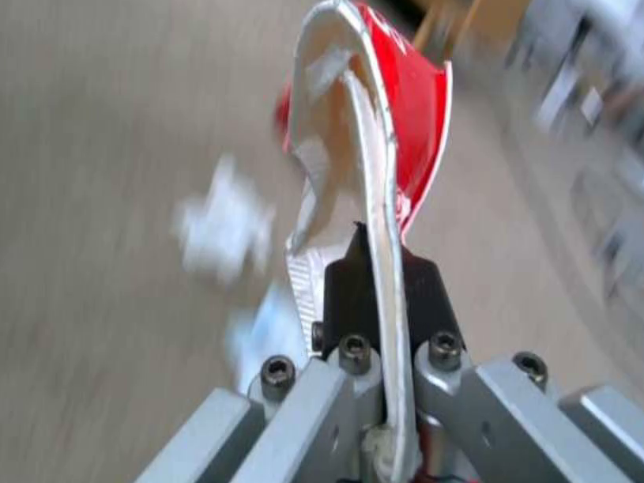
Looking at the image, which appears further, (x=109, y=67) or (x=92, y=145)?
(x=109, y=67)

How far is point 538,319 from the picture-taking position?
67.0 cm

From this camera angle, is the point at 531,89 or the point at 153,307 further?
the point at 531,89

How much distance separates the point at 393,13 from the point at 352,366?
4.891 feet

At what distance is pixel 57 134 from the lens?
424mm

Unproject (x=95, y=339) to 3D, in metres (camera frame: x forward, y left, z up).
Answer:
(0.321, 0.186, -0.061)

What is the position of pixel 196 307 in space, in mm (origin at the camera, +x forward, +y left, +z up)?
(379, 122, -48)

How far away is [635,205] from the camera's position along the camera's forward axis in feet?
5.08

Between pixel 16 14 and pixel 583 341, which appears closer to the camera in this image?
pixel 16 14

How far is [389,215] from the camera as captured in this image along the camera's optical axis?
110 mm

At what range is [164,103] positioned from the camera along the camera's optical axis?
1.756ft

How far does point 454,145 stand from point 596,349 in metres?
0.47

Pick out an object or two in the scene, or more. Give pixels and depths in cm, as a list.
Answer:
- flattened red-white paper cup [378, 127]: 11.8 cm

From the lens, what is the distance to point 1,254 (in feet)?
1.08

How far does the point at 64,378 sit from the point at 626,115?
3.61m

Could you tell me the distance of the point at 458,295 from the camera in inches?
23.60

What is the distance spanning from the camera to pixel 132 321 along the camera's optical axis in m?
0.34

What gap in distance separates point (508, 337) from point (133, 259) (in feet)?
1.76
